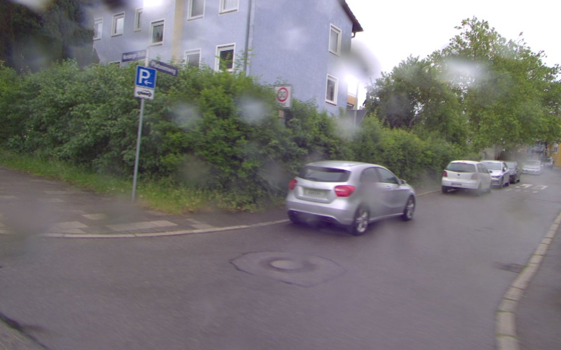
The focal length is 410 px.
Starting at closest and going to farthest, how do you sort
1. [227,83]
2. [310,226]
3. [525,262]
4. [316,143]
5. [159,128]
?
[525,262] → [310,226] → [159,128] → [227,83] → [316,143]

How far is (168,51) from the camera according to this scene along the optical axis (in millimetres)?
20415

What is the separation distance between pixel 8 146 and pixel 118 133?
7.18 metres

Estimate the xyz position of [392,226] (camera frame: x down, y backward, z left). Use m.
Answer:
(1.21, -9.71, -2.72)

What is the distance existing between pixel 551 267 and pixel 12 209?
925 cm

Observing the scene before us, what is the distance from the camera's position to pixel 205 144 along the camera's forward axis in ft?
31.3

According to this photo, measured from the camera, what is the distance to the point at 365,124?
49.6 ft

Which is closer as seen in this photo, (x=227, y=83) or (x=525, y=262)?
(x=525, y=262)

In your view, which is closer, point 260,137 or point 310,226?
point 310,226

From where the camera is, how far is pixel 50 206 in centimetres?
802

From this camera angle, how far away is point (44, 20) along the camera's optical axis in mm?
17845

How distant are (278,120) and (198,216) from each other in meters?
3.08

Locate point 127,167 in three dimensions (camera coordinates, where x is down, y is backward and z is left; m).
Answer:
(-0.18, -10.83, 3.82)

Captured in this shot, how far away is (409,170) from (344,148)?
6134 millimetres

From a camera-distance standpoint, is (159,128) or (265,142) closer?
(159,128)

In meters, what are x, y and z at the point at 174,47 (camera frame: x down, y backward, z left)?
(-5.95, -20.28, 5.04)

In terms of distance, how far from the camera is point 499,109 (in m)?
41.7

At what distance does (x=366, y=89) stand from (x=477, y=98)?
2391cm

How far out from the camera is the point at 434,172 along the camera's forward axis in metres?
21.3

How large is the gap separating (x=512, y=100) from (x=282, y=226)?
47.8 meters

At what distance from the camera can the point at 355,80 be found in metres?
14.7

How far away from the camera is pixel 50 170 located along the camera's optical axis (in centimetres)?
1171

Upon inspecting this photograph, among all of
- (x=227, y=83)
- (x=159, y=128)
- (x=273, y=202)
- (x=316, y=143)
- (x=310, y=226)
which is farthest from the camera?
(x=316, y=143)
